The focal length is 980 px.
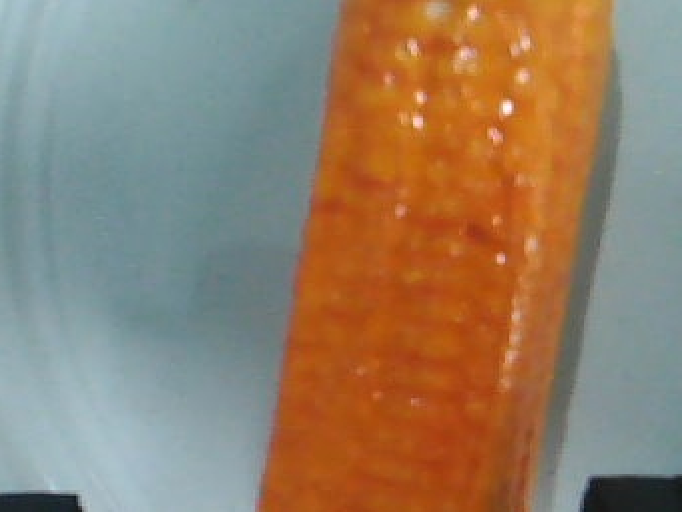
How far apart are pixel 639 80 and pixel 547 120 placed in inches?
1.52

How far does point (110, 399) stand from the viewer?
177mm

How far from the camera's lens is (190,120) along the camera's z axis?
0.171m

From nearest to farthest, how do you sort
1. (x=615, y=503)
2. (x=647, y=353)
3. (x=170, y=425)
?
1. (x=615, y=503)
2. (x=647, y=353)
3. (x=170, y=425)

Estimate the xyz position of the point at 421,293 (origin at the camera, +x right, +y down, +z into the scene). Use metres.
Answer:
(0.010, 0.005, 0.122)

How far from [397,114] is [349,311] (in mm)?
26

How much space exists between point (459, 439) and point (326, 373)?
19mm

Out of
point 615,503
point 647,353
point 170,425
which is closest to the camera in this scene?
point 615,503

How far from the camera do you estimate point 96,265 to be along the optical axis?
0.581ft

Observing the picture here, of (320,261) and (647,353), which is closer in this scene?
(320,261)

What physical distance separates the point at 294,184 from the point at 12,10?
0.186 feet

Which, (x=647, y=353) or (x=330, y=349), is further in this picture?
(x=647, y=353)

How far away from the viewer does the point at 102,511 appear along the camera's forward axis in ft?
0.573

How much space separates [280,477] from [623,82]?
0.256ft

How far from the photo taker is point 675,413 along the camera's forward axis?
15.3 cm

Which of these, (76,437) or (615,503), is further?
(76,437)

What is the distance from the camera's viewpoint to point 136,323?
17.6 centimetres

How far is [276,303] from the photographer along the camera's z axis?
169 mm

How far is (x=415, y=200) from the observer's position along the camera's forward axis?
4.81 inches

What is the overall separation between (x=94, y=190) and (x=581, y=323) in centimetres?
8.8

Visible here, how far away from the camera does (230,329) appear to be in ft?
0.563

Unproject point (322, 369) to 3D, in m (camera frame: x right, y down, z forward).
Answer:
(-0.002, 0.015, 0.128)

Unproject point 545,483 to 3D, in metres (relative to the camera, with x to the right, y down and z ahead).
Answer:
(0.033, 0.037, 0.159)
